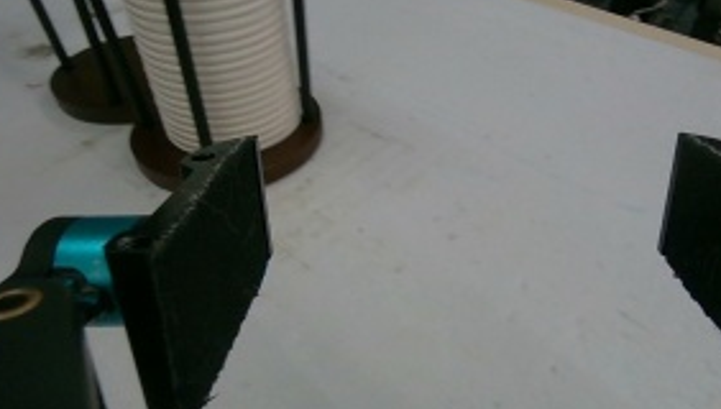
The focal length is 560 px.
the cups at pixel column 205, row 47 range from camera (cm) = 26.3
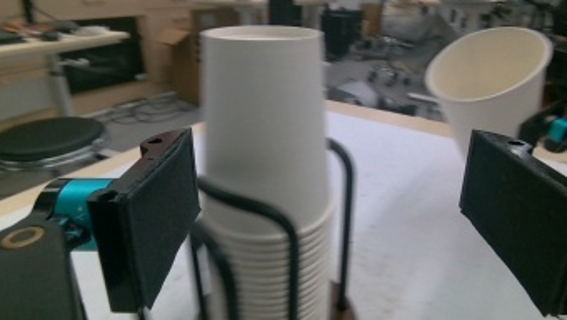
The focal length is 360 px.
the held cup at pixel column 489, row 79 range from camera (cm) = 29.0
